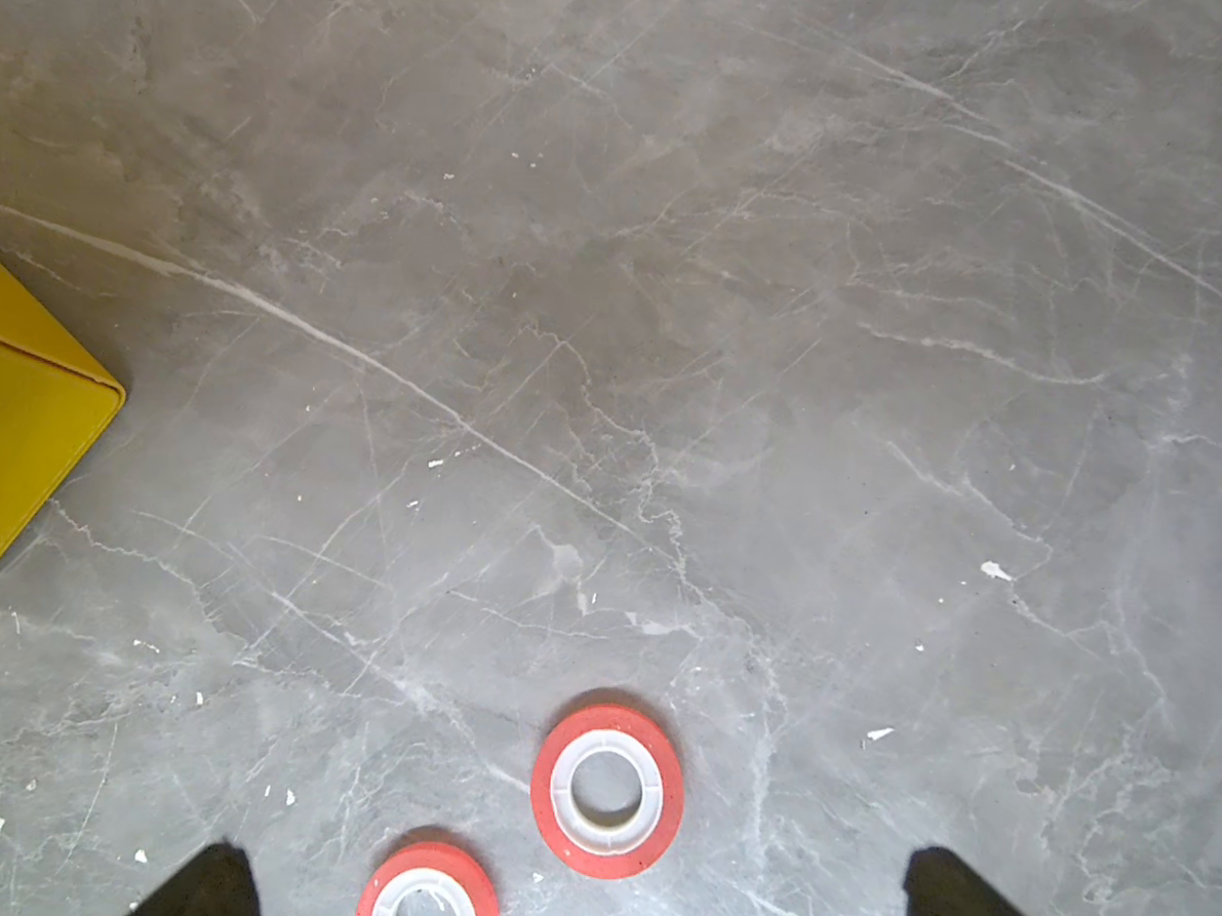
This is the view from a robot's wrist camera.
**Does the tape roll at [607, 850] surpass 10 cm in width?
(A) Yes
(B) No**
B

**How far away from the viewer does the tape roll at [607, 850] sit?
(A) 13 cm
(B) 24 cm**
B

